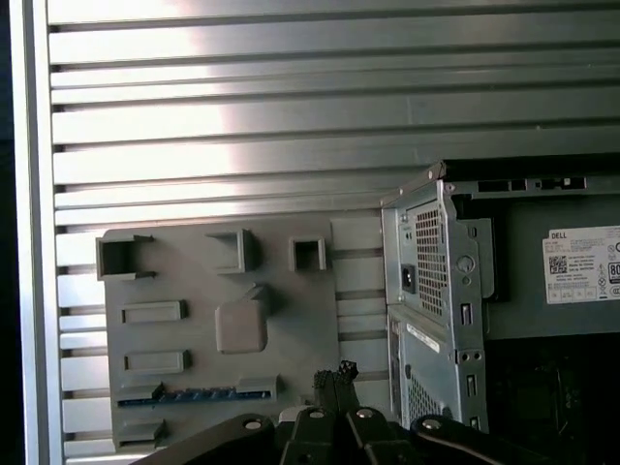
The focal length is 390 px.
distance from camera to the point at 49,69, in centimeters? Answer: The camera is 37.9 centimeters from the point at 49,69.
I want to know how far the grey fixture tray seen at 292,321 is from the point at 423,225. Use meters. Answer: Around 0.156 meters, point to point.
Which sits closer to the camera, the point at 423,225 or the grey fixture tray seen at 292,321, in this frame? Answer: The nearer one is the point at 423,225.
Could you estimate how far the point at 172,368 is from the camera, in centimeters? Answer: 35.0 centimeters, roughly.
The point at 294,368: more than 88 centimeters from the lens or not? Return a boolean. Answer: false
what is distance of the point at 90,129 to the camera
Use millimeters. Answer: It's roughly 375 millimeters from the lens.
